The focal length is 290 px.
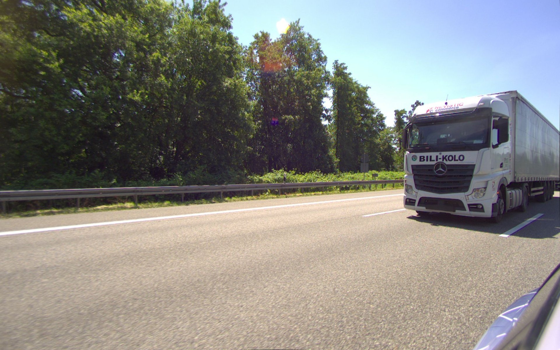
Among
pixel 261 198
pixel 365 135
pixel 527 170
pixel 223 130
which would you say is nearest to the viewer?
pixel 527 170

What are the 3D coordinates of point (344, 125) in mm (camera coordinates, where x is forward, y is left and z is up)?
(45325, -10679, 6992)

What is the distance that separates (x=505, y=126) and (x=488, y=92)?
9.69 ft

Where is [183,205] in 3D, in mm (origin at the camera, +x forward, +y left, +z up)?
(12100, 3885, -1362)

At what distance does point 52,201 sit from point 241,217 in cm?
841

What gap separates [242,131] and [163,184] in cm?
748

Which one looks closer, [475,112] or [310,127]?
[475,112]

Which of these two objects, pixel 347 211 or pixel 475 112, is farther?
pixel 347 211

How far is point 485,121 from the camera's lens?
955cm

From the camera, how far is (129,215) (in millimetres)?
9368

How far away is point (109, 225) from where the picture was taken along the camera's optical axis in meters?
7.75

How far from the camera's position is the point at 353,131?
49228 mm

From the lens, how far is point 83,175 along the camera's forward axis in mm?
14518

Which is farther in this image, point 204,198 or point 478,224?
point 204,198

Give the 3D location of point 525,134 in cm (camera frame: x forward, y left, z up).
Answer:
(1017, -874, 127)

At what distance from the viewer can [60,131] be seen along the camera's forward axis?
14.9 meters

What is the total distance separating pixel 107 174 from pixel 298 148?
18.1 m

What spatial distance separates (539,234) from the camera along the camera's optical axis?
6.79m

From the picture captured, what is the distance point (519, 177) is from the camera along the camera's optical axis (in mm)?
9710

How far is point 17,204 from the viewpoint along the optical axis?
451 inches

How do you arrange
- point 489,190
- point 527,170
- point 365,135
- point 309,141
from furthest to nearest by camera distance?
point 365,135
point 309,141
point 527,170
point 489,190

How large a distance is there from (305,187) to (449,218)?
1267cm

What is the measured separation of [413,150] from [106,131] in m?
15.1
